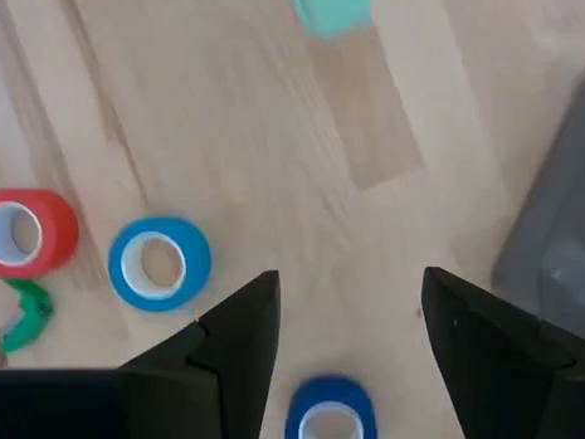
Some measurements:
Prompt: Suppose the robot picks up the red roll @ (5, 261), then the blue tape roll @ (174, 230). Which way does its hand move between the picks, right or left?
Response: right

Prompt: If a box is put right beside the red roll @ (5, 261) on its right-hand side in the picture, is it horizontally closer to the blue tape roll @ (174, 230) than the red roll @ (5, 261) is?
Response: yes

